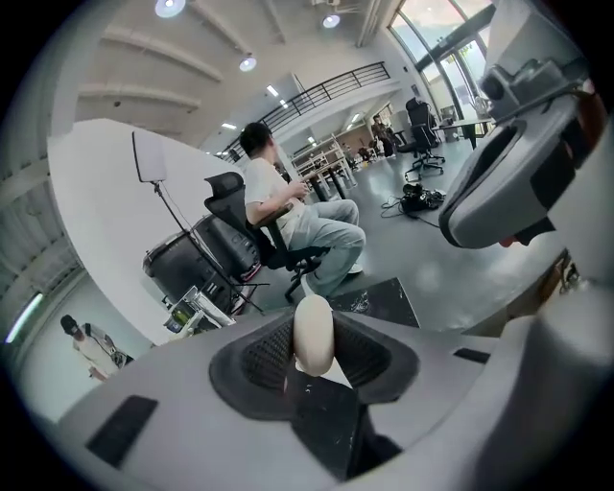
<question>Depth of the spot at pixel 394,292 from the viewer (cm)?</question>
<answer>It's about 24.9 cm away.</answer>
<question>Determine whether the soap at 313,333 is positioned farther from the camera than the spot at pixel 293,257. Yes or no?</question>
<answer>No.</answer>
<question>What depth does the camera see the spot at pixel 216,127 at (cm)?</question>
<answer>Depth: 433.8 cm.</answer>
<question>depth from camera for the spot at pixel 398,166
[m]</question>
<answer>Roughly 2.972 m.</answer>
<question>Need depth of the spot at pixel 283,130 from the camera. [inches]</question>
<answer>Its depth is about 174.9 in.</answer>
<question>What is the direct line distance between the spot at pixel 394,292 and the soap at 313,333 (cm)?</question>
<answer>23.3 cm</answer>
